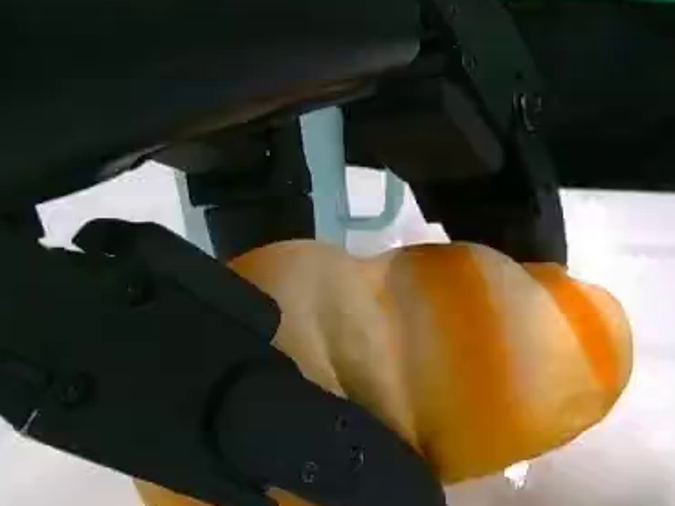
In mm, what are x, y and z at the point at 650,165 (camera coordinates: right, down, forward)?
(257, -72, 569)

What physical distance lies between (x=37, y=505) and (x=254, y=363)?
15.9cm

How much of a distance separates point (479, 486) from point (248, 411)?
0.426 feet

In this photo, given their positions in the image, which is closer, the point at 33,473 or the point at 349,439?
the point at 349,439

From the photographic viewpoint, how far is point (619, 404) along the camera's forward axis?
23.0 cm

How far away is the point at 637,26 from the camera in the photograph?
1.784ft

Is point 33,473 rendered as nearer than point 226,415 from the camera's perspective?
No

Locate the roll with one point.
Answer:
[461,347]

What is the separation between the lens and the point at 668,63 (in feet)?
1.779

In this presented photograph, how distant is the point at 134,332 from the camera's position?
88 mm

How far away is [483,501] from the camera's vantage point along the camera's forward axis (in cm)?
19.9

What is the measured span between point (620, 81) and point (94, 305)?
561 mm

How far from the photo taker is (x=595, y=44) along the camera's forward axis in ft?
1.845

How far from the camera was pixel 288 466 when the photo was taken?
10.0 centimetres

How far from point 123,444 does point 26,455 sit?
179 millimetres

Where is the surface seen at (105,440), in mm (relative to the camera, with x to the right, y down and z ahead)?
(-26, 22, 87)

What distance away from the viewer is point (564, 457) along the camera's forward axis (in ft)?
0.689
